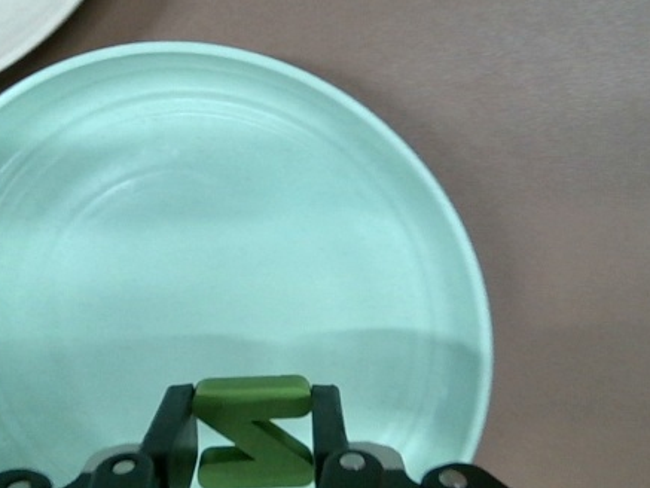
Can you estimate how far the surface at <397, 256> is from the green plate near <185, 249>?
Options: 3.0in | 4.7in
3.0in
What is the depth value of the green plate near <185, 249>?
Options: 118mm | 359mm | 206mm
206mm
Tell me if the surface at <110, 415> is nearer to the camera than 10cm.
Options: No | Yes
No
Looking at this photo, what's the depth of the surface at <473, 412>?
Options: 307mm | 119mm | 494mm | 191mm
191mm
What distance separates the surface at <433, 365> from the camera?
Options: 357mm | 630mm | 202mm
202mm
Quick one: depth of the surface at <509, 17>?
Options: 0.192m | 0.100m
0.192m
